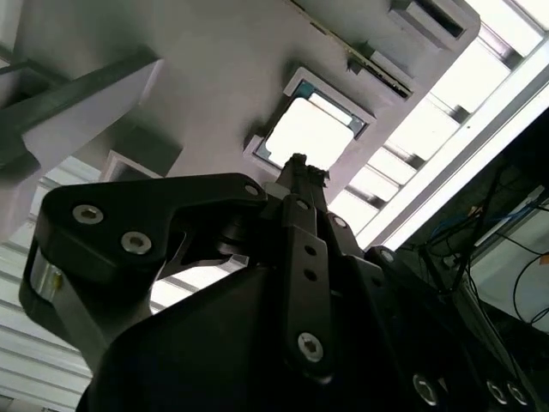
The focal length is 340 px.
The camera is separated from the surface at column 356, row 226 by 266 mm.
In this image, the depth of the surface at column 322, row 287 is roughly 82 mm.
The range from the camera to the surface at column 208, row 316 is 69 mm.
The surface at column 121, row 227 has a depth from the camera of 76 mm.
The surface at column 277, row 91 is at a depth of 206 mm.
